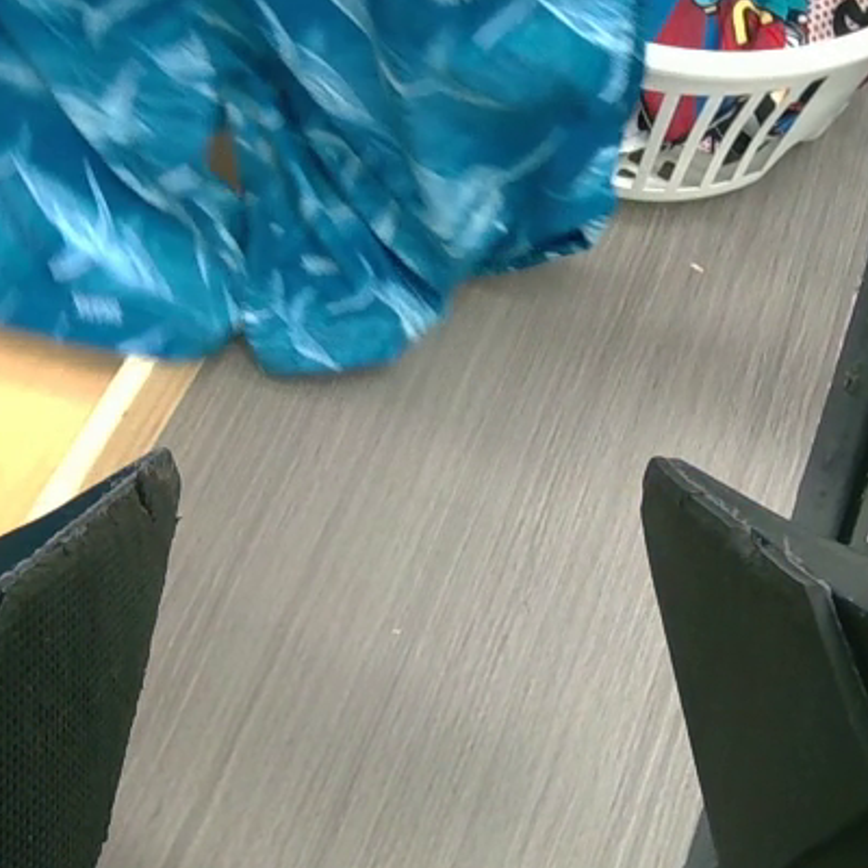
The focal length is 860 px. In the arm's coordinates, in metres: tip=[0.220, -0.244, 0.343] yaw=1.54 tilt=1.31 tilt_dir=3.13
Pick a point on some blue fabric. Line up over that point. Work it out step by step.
Blue fabric: at (5, 37)
Spot straight below the gripper: (460, 661)
Error right in the image ~ -0.222 m
Error up in the image ~ 0.285 m
Image right, in the arm's axes = (cos(yaw), sin(yaw)) = (cos(1.54), sin(1.54)) = (0.031, 1.000)
Image up, in the arm's axes = (-sin(yaw), cos(yaw)) = (-1.000, 0.031)
Move = error right * image right + error up * image up = -0.222 * (0.031, 1.000) + 0.285 * (-1.000, 0.031) = (-0.292, -0.213) m
Target = tip + move = (0.220, -0.244) + (-0.292, -0.213) = (-0.072, -0.457) m
Distance to move = sqrt((-0.292)**2 + (-0.213)**2) = 0.361 m
Lined up before the move (within 0.02 m)? 0.361 >= 0.02, so no
